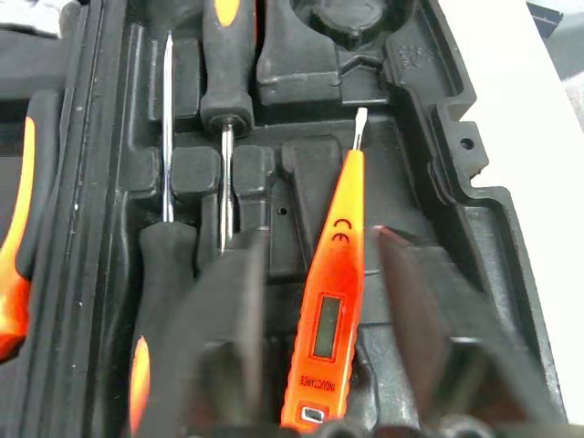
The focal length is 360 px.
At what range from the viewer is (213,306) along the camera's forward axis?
78 mm

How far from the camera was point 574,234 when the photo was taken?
14.6 centimetres

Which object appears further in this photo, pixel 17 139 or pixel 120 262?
pixel 17 139

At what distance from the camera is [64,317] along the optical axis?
109mm

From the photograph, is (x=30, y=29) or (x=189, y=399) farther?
(x=30, y=29)

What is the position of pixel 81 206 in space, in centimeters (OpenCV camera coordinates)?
(-7.1, -0.5, 12.2)

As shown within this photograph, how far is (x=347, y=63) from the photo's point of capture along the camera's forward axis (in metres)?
0.156

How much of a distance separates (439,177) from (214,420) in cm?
10.9

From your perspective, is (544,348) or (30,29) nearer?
(544,348)

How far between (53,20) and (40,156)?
7.4 cm

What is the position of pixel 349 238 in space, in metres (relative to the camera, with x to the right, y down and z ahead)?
(0.019, 0.006, 0.113)

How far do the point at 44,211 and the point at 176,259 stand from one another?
0.159ft

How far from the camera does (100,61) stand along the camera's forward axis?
0.145m

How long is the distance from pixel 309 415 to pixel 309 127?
0.359 feet

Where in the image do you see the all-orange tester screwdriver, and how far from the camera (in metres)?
(332, 300), 0.107 metres

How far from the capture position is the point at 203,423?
0.211ft

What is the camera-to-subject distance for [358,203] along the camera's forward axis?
0.390 feet

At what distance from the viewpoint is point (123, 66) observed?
14.6 cm
